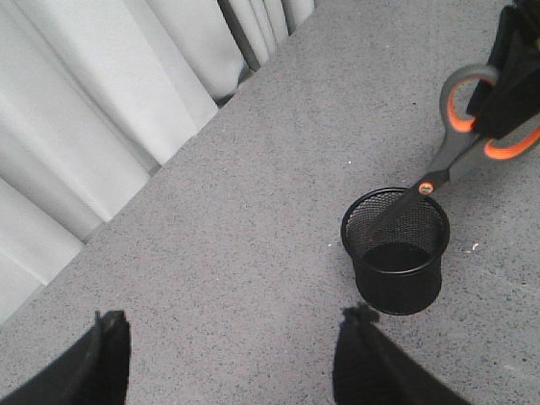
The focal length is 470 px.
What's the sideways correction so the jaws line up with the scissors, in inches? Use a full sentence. The horizontal offset in the image from the tool tip to the scissors is 7 inches to the right.
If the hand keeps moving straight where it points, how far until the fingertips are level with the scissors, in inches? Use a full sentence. To be level with the scissors, the gripper must still advance 10 inches.
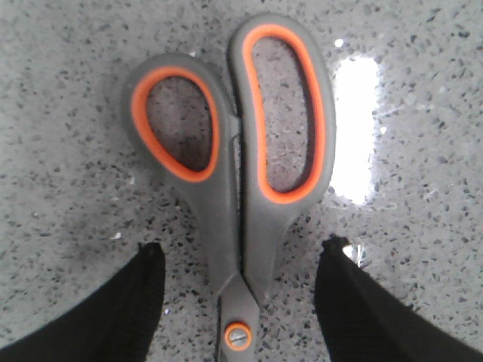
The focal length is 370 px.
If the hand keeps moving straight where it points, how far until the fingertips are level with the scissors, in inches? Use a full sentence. To be level with the scissors, the gripper must still advance 1 inch.
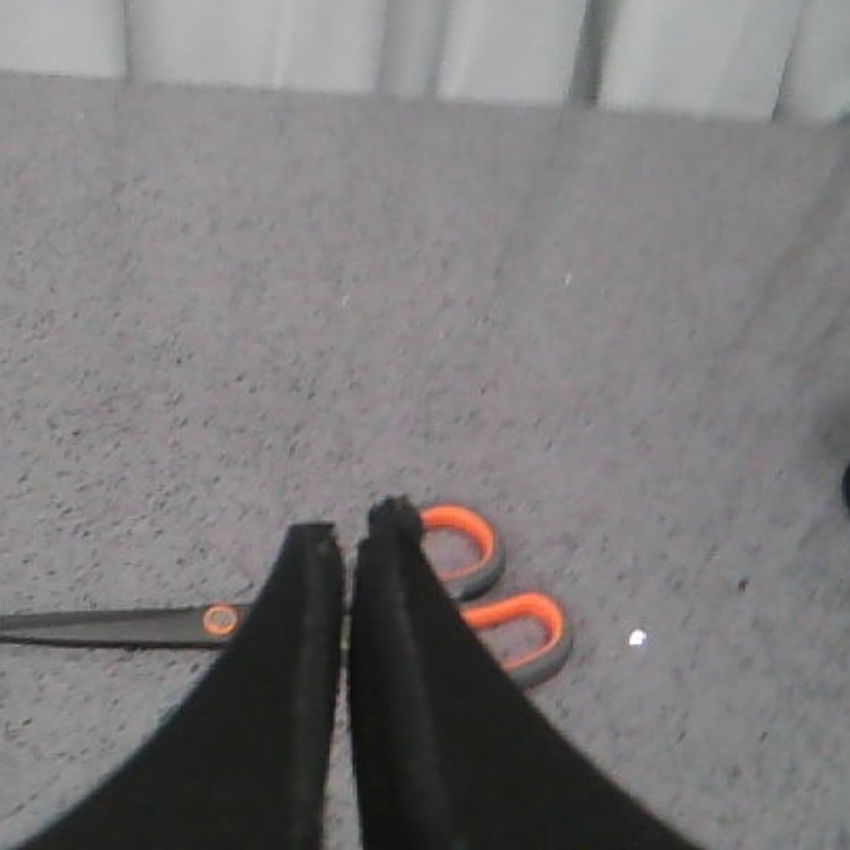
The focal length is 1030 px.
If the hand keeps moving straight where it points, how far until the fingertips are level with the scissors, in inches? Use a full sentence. To be level with the scissors, the gripper must still advance 7 inches.
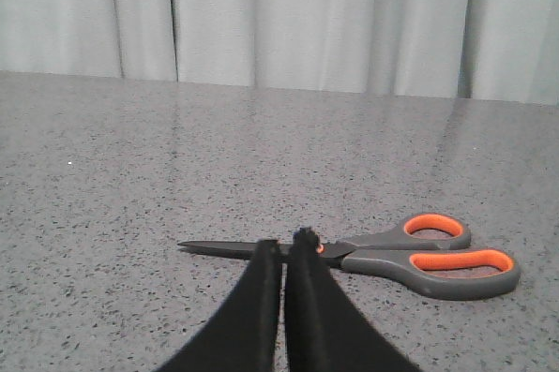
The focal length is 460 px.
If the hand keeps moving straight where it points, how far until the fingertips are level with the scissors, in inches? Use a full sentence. To be level with the scissors, the gripper must still advance 5 inches.
